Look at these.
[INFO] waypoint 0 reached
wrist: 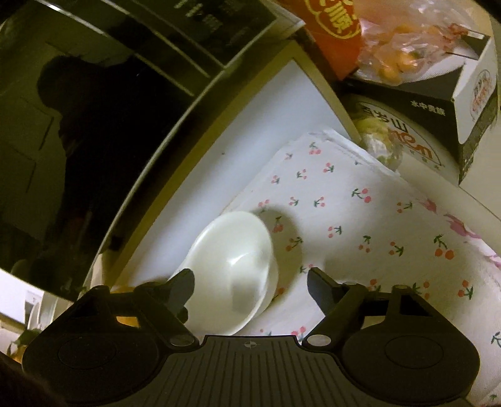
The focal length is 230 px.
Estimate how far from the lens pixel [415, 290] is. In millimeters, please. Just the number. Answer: 118
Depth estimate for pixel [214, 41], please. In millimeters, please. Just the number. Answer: 158
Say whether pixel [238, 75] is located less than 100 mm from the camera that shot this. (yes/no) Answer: no
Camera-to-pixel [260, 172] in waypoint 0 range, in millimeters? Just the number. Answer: 286
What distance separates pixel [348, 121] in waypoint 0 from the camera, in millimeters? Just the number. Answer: 315
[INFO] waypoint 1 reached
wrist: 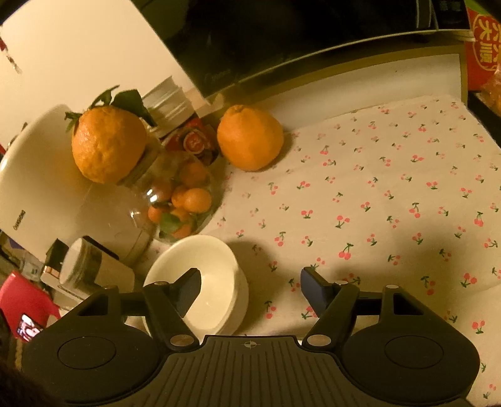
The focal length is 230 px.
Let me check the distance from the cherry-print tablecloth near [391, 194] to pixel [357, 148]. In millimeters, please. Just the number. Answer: 90
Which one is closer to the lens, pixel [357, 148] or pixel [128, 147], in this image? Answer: pixel [128, 147]
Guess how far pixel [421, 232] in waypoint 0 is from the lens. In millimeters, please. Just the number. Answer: 129
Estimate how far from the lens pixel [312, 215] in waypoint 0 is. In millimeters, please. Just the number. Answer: 208
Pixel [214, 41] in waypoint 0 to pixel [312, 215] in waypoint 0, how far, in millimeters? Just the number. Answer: 179
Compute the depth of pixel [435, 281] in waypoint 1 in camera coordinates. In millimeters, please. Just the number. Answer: 150
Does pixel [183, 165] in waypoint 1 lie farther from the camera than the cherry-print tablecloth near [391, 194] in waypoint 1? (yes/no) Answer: yes
